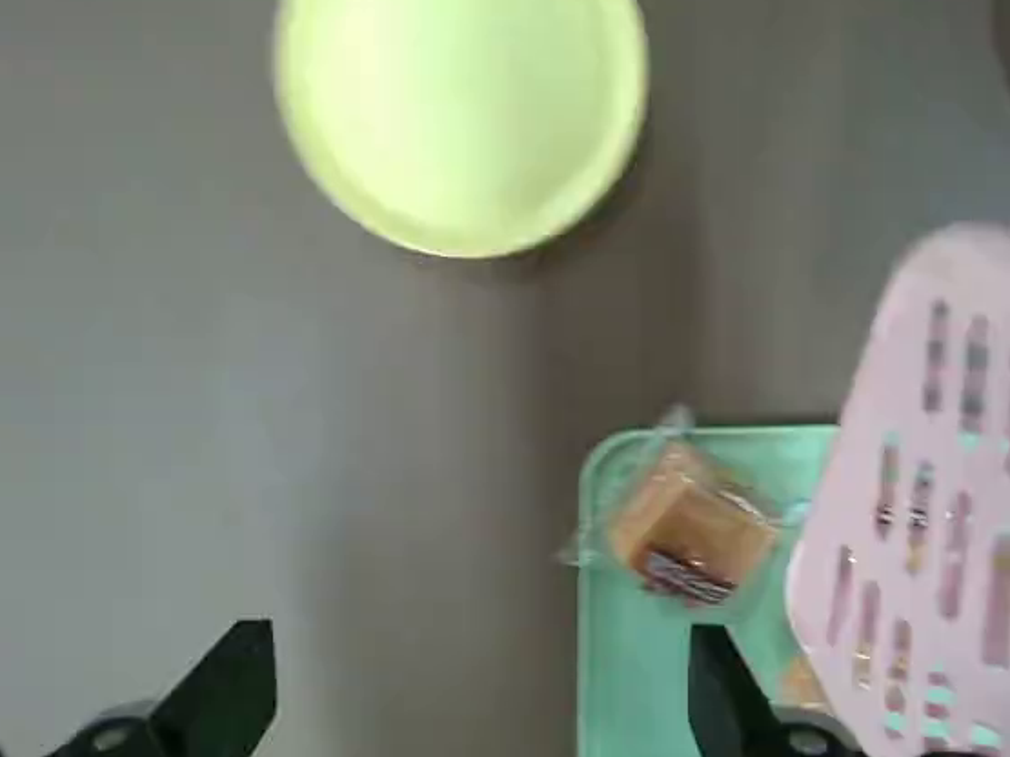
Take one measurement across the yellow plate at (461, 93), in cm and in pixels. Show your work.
Actual size: about 19.1 cm
Edge pixels: (279, 109), (645, 109)
Apparent size = 645 - 279 = 366 px
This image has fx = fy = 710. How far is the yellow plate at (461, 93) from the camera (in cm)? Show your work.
Depth = focal length * actual size / apparent size = 710 * 19.1 / 366 = 37.1 cm
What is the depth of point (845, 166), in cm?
39.9
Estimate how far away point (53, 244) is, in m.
0.39
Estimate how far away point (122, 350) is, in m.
0.40
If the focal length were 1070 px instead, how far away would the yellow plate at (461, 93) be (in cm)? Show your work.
Depth = focal length * actual size / apparent size = 1070 * 19.1 / 366 = 55.8 cm
